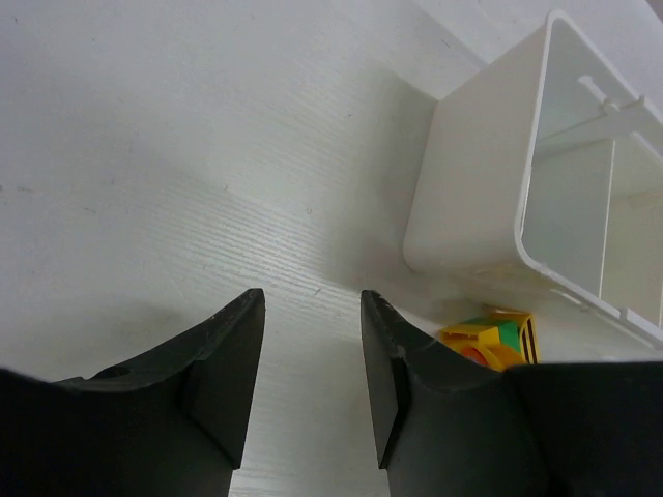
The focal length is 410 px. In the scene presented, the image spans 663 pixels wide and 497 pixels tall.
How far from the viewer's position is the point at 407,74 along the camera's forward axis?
0.275 meters

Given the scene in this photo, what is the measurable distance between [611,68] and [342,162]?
16.5 cm

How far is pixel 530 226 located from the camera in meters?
0.309

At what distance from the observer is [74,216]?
0.550 feet

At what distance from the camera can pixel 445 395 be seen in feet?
0.160

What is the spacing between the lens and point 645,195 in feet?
1.069

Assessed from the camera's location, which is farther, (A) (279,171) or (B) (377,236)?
(B) (377,236)

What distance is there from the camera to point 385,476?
0.320 ft

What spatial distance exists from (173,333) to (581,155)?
295 mm

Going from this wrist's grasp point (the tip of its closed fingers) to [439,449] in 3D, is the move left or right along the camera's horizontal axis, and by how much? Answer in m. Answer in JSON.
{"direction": "right", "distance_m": 0.021}

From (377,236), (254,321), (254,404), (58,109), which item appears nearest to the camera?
(254,321)

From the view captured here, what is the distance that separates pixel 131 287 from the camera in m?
0.176

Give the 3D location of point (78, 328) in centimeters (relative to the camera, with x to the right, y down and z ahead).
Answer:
(-10.5, 3.1, 16.5)

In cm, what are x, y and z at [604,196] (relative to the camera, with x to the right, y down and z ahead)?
(18.0, -3.9, 26.7)

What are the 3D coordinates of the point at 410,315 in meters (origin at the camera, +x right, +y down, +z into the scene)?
(0.049, 0.039, 0.257)

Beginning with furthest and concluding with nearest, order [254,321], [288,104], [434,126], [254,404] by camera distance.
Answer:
[434,126] > [288,104] > [254,404] > [254,321]

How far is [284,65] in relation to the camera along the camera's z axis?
22.6 cm

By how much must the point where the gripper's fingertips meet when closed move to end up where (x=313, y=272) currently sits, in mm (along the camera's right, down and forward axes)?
(-5, -6, 74)

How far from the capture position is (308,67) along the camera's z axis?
23.4 cm

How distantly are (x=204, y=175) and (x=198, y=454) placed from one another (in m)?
0.149

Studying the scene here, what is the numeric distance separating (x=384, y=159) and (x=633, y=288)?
0.226 metres

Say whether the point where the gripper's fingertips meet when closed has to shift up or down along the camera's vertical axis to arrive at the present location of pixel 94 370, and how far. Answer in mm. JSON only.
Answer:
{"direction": "down", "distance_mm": 32}

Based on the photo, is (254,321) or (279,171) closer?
(254,321)

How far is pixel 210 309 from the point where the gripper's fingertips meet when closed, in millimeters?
69

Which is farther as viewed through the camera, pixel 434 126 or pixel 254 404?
pixel 434 126

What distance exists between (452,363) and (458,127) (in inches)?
7.83

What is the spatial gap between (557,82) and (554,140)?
0.192 feet
